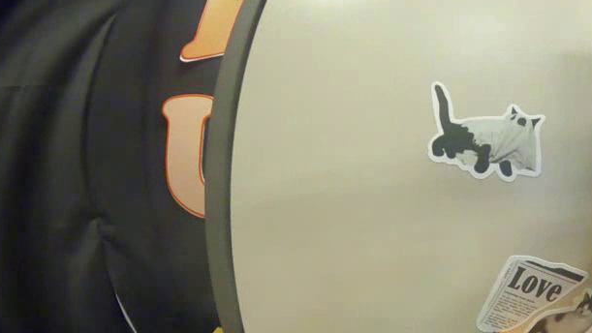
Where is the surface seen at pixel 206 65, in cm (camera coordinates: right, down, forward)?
(-22.7, -25.9, 67.4)

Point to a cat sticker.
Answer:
(487,143)

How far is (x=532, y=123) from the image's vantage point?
0.358 feet

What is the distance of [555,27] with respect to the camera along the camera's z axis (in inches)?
4.02

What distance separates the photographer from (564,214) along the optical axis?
0.333 feet

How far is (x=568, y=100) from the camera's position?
0.333 ft

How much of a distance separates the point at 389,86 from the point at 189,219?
653 millimetres

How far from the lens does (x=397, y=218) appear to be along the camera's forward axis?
5.22 inches

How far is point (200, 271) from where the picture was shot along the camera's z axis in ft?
2.27

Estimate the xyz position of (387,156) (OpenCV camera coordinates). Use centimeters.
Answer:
(4.0, -0.5, 13.4)

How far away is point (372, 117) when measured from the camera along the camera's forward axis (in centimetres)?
13.6

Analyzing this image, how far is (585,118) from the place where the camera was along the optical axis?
0.10 m

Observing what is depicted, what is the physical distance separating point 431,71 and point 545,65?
0.06m

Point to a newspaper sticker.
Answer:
(526, 293)

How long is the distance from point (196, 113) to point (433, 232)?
64.7 centimetres

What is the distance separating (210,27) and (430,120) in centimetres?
71.8
